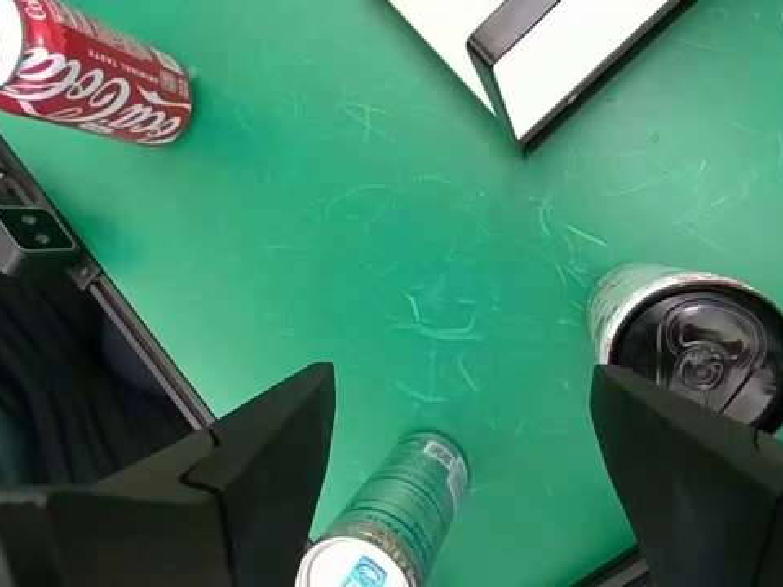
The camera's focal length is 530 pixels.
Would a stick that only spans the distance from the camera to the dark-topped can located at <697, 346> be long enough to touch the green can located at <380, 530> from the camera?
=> no
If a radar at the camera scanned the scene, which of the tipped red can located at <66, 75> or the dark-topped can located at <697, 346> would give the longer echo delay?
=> the tipped red can
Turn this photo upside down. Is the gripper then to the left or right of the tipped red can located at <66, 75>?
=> left
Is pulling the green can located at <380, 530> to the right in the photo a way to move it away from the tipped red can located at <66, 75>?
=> yes
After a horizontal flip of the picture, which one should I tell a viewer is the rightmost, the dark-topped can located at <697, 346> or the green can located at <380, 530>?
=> the green can
